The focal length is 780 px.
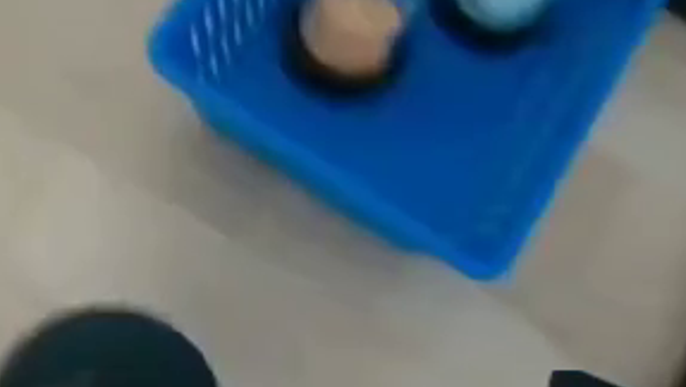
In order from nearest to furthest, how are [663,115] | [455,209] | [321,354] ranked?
[321,354] < [455,209] < [663,115]

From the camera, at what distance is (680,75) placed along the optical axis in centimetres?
30.9

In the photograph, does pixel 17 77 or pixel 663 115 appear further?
pixel 663 115

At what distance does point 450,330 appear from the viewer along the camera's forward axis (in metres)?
0.264

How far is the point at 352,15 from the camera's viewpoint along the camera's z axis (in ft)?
0.819

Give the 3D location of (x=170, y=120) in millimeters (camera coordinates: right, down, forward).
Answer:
(-59, -25, 263)

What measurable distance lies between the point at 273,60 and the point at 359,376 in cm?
11.1

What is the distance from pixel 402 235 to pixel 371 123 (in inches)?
2.86

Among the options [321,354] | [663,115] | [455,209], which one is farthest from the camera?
[663,115]

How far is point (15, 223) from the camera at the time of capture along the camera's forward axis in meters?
0.242

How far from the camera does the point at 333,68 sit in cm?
26.4

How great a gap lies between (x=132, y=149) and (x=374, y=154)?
8.2 cm

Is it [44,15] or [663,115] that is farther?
[663,115]

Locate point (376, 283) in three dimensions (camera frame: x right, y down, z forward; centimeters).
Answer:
(1.1, 3.0, 26.3)

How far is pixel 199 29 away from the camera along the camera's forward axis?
0.222m

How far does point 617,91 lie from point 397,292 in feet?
0.374

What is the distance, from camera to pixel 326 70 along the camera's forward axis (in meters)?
0.266

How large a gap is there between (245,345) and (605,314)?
0.413 ft

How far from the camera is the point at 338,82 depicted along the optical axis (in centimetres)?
26.9

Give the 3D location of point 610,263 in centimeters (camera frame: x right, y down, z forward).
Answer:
(9.3, 2.5, 28.3)

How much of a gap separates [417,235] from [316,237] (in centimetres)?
6.0

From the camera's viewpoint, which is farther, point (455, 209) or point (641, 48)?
point (641, 48)

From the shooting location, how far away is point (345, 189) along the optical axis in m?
0.210
